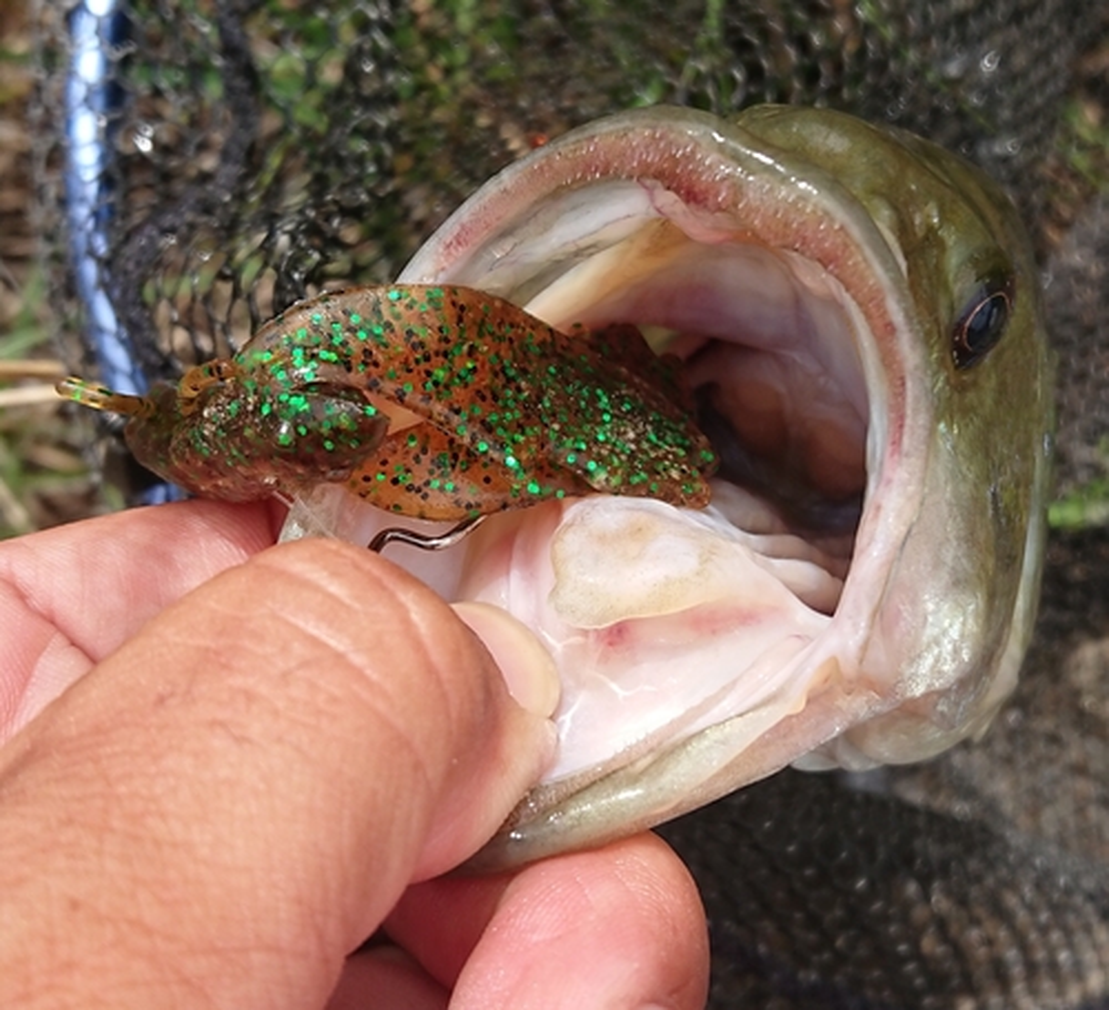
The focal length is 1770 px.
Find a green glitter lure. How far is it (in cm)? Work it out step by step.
Location: (422, 409)
Edge pixels: (58, 391), (688, 413)
Size in pixels = √((688 − 58)² + (413 − 391)²) = 630 px
Physical size ≈ 7.1 cm
Distance = focal length × physical size ÷ size in pixels = 1770 × 7.1 ÷ 630 = 19.9 cm
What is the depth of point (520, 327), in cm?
20.5
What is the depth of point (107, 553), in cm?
24.1
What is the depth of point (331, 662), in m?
0.172
